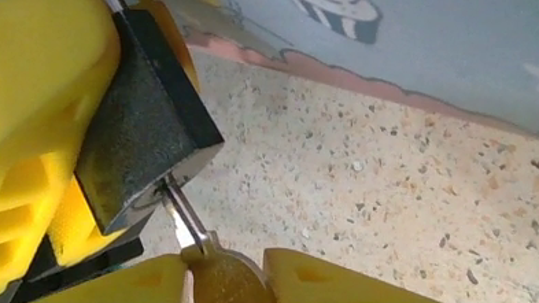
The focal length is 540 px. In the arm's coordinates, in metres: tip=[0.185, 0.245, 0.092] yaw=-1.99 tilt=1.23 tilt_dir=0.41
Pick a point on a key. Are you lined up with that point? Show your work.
Key: pixel (229, 288)
Going straight down, the gripper lands at: (532, 252)
Gap right in the picture ≈ 0.012 m (as if seen from straight overhead; perspective puts the point's pixel left of the landing spot)
Gap up in the picture ≈ 0.000 m
Picture right, in the arm's axes = (cos(yaw), sin(yaw)) = (cos(-1.99), sin(-1.99)) = (-0.407, -0.913)
Picture up, in the arm's axes = (-sin(yaw), cos(yaw)) = (0.913, -0.407)
Move = gap right * picture right + gap up * picture up = 0.012 * (-0.407, -0.913) + 0.000 * (0.913, -0.407) = (-0.005, -0.011) m
New position = tip + move = (0.185, 0.245) + (-0.005, -0.011) = (0.180, 0.234) m
Distance to move = sqrt((-0.005)^2 + (-0.011)^2) = 0.012 m
Lined up (within 0.02 m)? 0.012 < 0.02, so yes
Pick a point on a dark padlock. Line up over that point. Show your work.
Dark padlock: pixel (144, 115)
Going straight down, the gripper lands at: (532, 252)
Gap right in the picture ≈ 0.007 m (as if seen from straight overhead; perspective puts the point's pixel left of the landing spot)
Gap up in the picture ≈ 0.026 m
Picture right, in the arm's axes = (cos(yaw), sin(yaw)) = (cos(-1.99), sin(-1.99)) = (-0.407, -0.913)
Picture up, in the arm's axes = (-sin(yaw), cos(yaw)) = (0.913, -0.407)
Move = gap right * picture right + gap up * picture up = 0.007 * (-0.407, -0.913) + 0.026 * (0.913, -0.407) = (0.021, -0.017) m
New position = tip + move = (0.185, 0.245) + (0.021, -0.017) = (0.206, 0.228) m
Distance to move = sqrt(0.021^2 + (-0.017)^2) = 0.027 m
Lined up before moving (within 0.02 m)? 0.027 >= 0.02, so no
